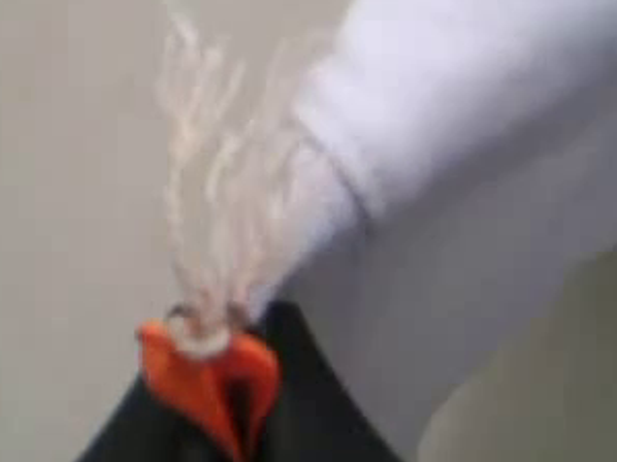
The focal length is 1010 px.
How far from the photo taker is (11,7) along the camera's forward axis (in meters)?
0.562

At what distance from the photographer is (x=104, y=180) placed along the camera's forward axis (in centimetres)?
52.5

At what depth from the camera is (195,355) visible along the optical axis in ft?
0.334

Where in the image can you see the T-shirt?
(562, 9)

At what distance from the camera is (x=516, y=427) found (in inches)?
16.42

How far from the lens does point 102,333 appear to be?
52.4cm

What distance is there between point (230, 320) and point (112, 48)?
1.434 ft

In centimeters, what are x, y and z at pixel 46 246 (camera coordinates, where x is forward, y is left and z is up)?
(54.4, 14.1, -0.9)

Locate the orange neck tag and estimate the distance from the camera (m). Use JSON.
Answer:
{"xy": [213, 384], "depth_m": 0.097}

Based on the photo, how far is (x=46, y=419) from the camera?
0.541m

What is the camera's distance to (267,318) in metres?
0.112

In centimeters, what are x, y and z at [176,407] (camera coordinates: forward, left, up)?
(9.2, 1.2, -1.6)

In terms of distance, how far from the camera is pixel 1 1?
1.862 feet
